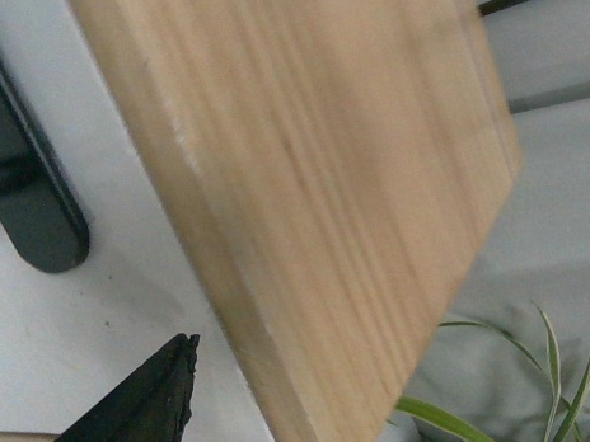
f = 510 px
Between the surface at (167, 46) and the green plant near (572, 414), the nearer to the camera turns out to be the surface at (167, 46).
From where the picture was taken, the surface at (83, 140) is about 10.5 centimetres away.
Of the surface at (572, 403) and the surface at (338, 133), the camera is farther from the surface at (572, 403).
When the surface at (551, 189) and the surface at (56, 405) are compared by camera distance, the farther is the surface at (551, 189).
